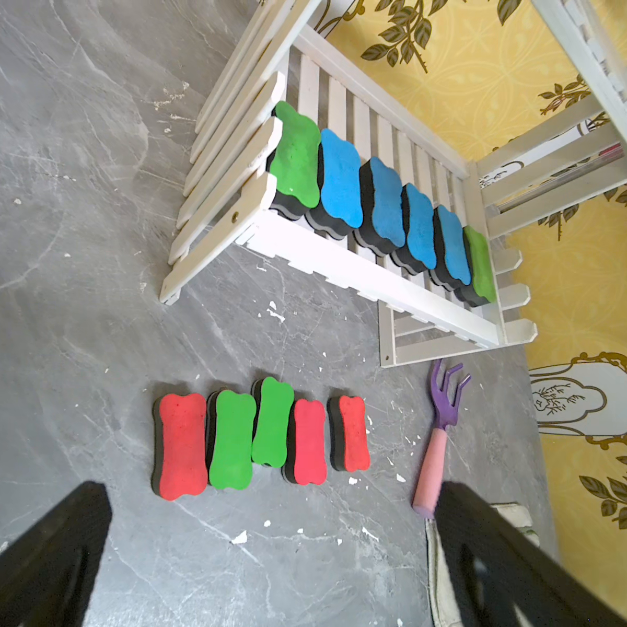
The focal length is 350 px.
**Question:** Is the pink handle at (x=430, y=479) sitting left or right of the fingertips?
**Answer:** Right.

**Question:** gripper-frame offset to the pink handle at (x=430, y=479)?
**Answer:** Right 7.6 in, down 10.8 in, forward 8.6 in.

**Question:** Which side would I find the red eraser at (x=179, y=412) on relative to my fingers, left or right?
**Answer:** Left.

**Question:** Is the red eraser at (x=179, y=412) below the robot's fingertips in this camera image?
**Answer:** No.

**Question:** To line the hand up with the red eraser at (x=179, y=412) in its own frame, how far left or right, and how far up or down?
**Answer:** Left 2.7 in, down 4.2 in.

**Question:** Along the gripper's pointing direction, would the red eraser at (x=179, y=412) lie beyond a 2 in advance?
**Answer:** Yes.

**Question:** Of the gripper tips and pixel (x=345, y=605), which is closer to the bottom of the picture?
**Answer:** Pixel (x=345, y=605).

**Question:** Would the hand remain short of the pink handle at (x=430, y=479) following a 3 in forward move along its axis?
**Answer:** Yes.

